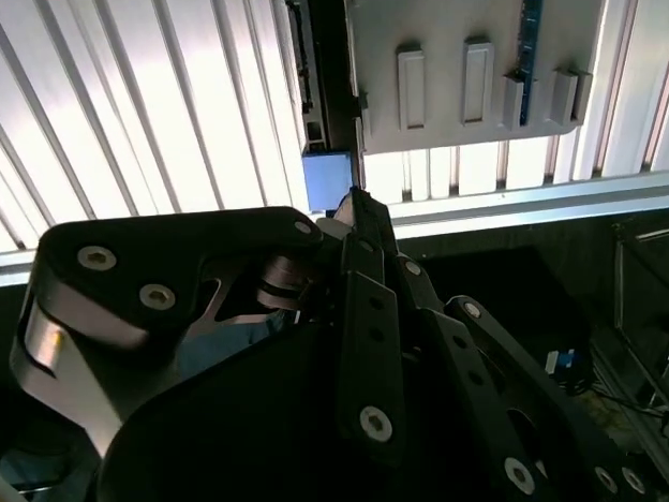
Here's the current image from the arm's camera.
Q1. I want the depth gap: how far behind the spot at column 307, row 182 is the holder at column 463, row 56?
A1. around 4.2 inches

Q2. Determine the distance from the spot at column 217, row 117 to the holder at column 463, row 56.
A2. around 7.4 inches

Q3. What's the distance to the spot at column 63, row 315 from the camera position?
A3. around 2.8 inches

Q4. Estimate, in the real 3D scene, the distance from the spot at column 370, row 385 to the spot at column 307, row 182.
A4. around 5.1 inches

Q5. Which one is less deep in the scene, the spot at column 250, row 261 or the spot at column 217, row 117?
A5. the spot at column 250, row 261

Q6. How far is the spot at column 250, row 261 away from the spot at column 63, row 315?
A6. around 1.6 inches

